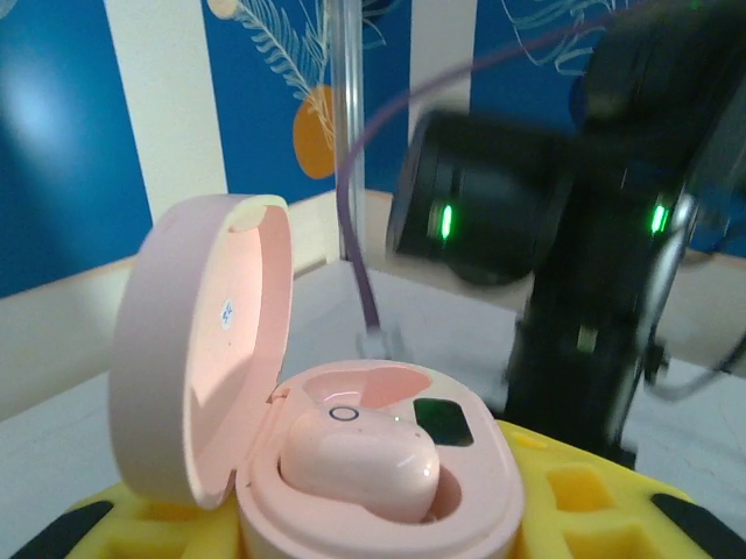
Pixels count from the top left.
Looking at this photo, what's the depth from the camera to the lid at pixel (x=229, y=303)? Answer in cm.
7.6 cm

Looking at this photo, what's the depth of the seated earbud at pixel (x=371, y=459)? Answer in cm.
5.8 cm

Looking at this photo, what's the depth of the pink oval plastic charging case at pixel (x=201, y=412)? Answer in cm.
6.8 cm

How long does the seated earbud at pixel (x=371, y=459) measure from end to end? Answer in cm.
2.1 cm

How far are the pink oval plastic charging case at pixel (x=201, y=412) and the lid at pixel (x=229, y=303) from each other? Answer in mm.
18 mm

